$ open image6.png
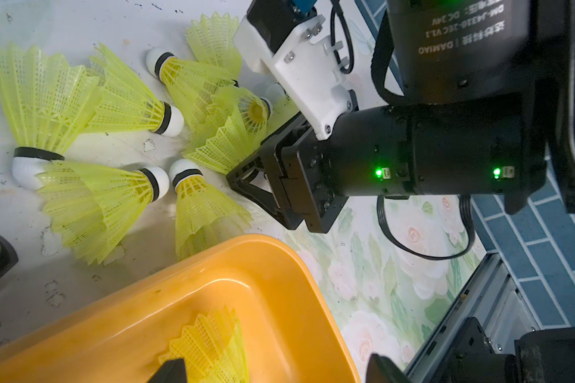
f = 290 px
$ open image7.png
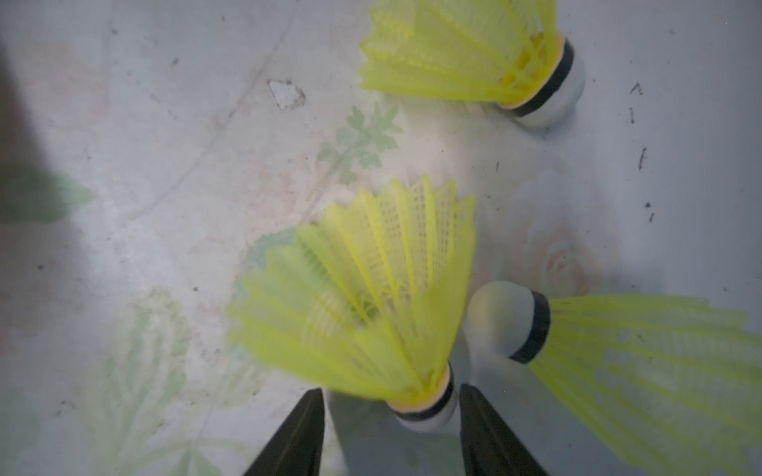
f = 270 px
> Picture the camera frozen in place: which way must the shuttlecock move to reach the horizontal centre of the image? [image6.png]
right
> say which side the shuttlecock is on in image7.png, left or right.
right
